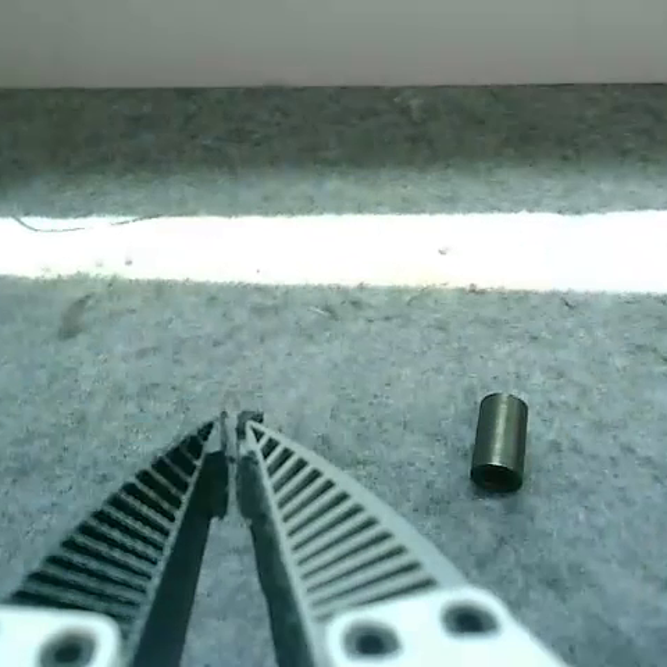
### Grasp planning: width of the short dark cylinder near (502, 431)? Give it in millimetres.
Approximately 17 mm

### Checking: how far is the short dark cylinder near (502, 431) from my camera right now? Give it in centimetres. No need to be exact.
Approximately 23 cm

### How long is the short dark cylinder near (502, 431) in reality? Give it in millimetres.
Approximately 37 mm

